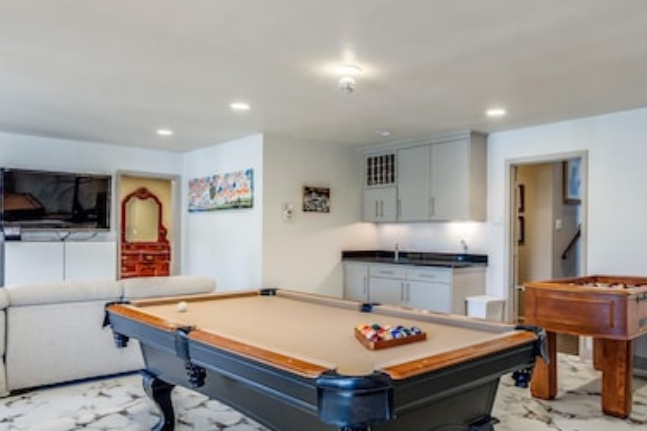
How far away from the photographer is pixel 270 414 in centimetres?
208

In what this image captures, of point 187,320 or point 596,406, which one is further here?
point 596,406

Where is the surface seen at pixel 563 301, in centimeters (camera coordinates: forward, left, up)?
(345, -165, -59)

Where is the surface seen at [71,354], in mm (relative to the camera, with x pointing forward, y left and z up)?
(4025, 1873, -1047)

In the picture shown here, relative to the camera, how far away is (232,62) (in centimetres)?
350

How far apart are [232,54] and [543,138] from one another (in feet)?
11.0

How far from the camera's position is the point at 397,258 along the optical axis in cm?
653

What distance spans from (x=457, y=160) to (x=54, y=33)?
395 centimetres

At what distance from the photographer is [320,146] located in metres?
6.44

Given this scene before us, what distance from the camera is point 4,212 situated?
6.25 metres

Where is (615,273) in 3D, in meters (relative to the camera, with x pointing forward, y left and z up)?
(4.56, -2.66, -0.53)

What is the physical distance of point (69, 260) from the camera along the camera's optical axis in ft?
21.7

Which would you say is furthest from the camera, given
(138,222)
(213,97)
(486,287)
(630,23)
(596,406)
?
(138,222)

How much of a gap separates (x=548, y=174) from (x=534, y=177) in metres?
0.17

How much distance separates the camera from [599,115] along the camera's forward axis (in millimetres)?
4722

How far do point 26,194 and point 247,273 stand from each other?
2.73 meters

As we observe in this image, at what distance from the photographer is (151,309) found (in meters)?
3.09

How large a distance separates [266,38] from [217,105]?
179 cm

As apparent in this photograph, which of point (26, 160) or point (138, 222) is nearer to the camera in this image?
point (26, 160)

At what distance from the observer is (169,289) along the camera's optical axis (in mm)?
4209

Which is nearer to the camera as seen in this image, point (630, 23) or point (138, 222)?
point (630, 23)

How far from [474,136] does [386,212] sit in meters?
1.44

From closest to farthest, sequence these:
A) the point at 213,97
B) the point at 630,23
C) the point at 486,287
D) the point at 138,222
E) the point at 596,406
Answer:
1. the point at 630,23
2. the point at 596,406
3. the point at 213,97
4. the point at 486,287
5. the point at 138,222
